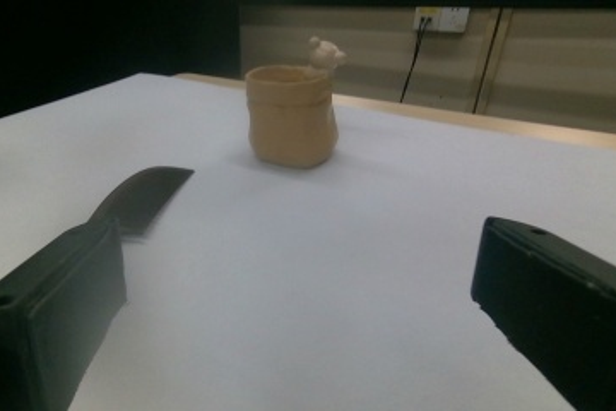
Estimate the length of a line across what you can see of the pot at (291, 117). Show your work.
Physical size ~ 7.6 cm
Opposite edges: (247, 97), (332, 104)
Size in pixels = sqrt((332 - 247)**2 + (104 - 97)**2) = 85 px
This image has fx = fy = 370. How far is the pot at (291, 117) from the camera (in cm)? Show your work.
Distance = focal length * physical size / size in pixels = 370 * 7.6 / 85 = 33.1 cm
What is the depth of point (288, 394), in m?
0.168
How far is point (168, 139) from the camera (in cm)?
42.1
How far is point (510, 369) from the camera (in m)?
0.171
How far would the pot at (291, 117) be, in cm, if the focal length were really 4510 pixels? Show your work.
Distance = focal length * physical size / size in pixels = 4510 * 7.6 / 85 = 403.2 cm
